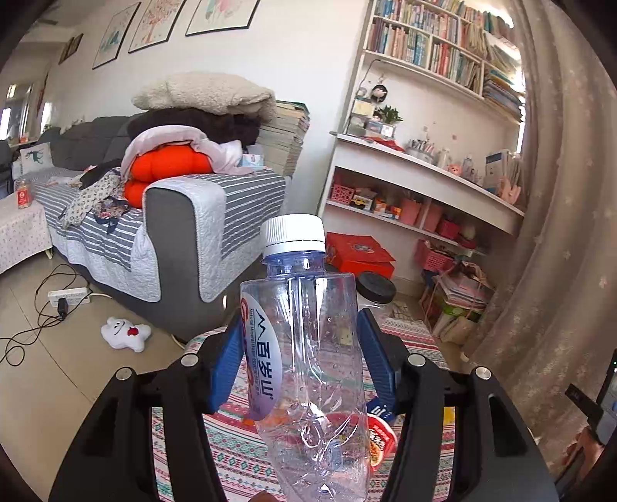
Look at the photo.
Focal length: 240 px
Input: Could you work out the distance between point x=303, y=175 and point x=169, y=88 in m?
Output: About 0.796 metres.
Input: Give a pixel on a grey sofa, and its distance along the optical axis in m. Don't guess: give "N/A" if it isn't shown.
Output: x=173, y=232, 0.504 metres
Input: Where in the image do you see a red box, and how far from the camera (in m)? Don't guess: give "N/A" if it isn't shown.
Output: x=358, y=255, 1.008 metres
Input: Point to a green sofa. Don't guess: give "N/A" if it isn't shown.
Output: N/A
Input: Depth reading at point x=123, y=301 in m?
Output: About 0.675 metres.
